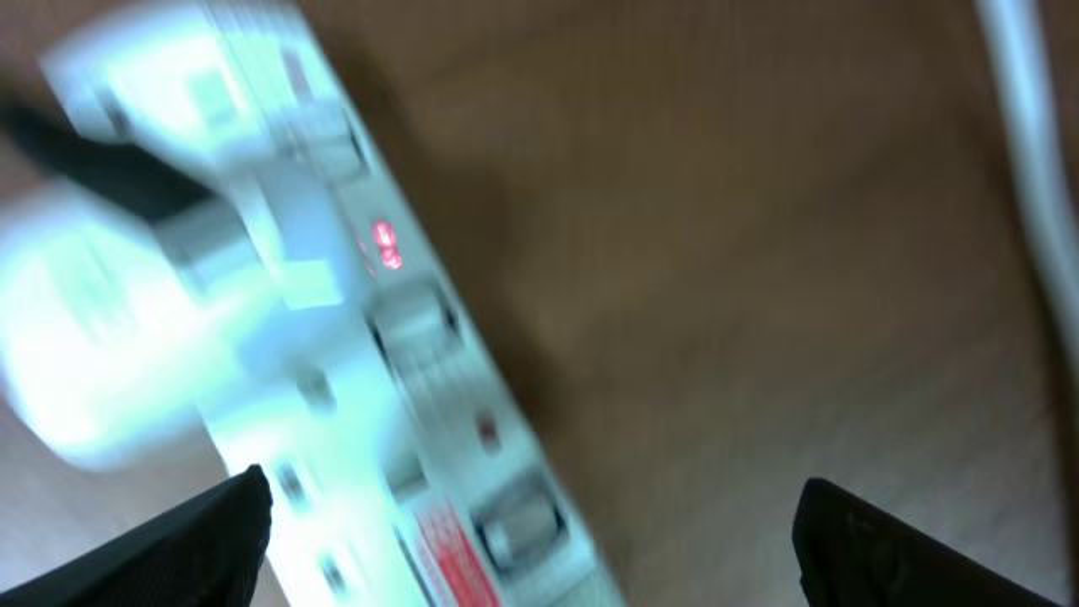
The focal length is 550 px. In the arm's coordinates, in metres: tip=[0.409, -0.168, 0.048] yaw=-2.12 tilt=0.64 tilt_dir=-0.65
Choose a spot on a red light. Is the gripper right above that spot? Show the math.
Red light: pixel (383, 233)
Going straight down, the gripper lands at: (523, 479)
Offset right in the picture ≈ -0.036 m
Offset up in the picture ≈ 0.060 m
Picture right, in the arm's axes = (cos(yaw), sin(yaw)) = (cos(-2.12), sin(-2.12)) = (-0.522, -0.853)
Picture up, in the arm's axes = (-sin(yaw), cos(yaw)) = (0.853, -0.522)
Move = offset right * picture right + offset up * picture up = -0.036 * (-0.522, -0.853) + 0.060 * (0.853, -0.522) = (0.070, -0.001) m
New position = tip + move = (0.409, -0.168) + (0.070, -0.001) = (0.479, -0.169) m
Length of the move = sqrt(0.070^2 + (-0.001)^2) = 0.070 m
Lined up (within 0.02 m)? 0.070 >= 0.02, so no
